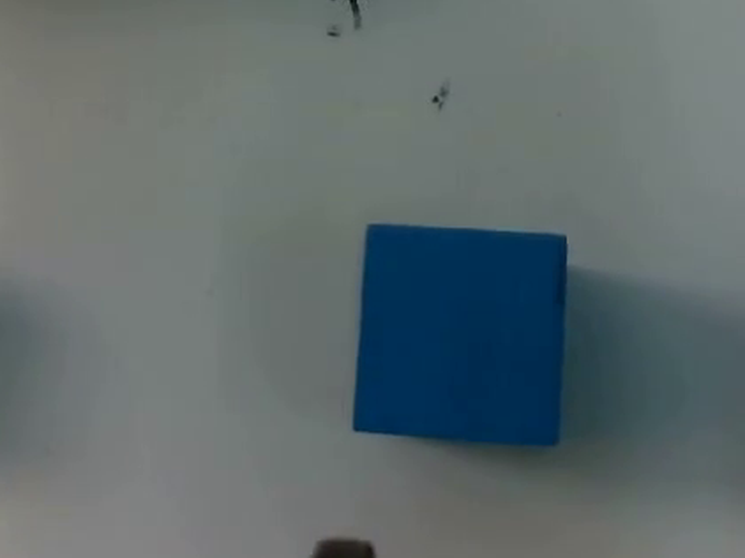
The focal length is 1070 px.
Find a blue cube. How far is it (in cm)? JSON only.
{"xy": [461, 336], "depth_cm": 25.6}
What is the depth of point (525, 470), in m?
0.301
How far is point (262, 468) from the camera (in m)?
0.309
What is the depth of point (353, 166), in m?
0.315
